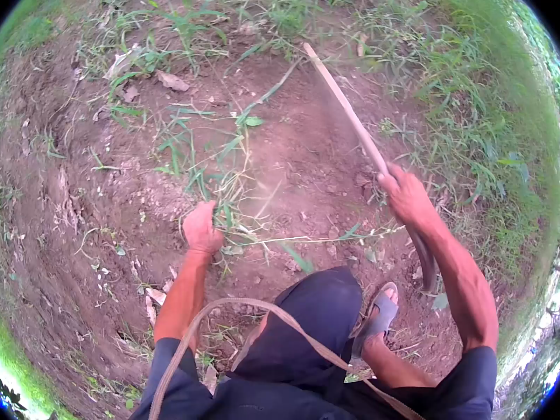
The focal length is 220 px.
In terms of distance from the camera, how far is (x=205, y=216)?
0.439 meters

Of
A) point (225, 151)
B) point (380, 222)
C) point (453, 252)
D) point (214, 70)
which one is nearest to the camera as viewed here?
point (453, 252)

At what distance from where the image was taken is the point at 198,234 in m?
0.446

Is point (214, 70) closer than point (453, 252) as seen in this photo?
No

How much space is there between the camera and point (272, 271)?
507mm

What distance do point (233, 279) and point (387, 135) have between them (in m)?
0.567

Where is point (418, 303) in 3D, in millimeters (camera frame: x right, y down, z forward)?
(554, 367, 667)

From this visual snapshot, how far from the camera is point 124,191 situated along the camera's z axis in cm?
43.4

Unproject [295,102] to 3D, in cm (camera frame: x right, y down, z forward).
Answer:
(4.0, -26.7, 48.8)

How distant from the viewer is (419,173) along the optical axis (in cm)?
57.8

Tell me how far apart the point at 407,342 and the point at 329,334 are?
0.630m

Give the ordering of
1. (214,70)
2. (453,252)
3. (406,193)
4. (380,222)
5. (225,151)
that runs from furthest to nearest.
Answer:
(380,222) → (214,70) → (225,151) → (406,193) → (453,252)

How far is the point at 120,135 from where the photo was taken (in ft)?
1.448

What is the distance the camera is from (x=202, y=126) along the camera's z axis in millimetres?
492

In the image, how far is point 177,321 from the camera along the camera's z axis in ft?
0.986

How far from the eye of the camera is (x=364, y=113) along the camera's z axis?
50.7cm

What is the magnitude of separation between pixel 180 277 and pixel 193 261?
53 millimetres

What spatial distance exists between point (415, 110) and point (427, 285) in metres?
0.539

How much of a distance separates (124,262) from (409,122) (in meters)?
0.997

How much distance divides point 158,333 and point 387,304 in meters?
0.600

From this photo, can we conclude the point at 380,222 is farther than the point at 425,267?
Yes

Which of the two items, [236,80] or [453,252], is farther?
[236,80]

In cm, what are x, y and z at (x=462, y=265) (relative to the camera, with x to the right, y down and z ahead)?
(26.8, 8.0, 22.3)
